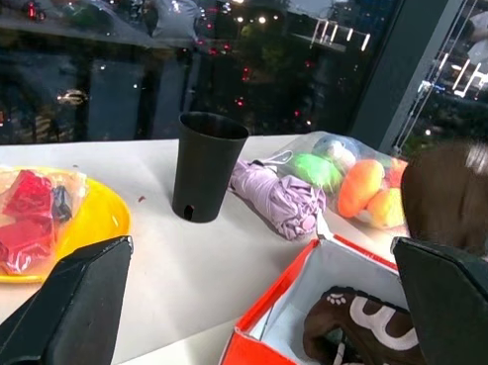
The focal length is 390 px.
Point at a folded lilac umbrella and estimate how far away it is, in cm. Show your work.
Location: (281, 197)
Edges: (265, 218), (287, 175)
Span in pixels = sqrt((287 - 265)**2 + (218 - 175)**2) = 48 px
True span ~ 5.9 cm
Depth = focal length * true span / span in pixels = 390 * 5.9 / 48 = 47.9 cm
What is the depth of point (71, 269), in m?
0.076
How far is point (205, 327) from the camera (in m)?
0.318
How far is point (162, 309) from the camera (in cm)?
32.8
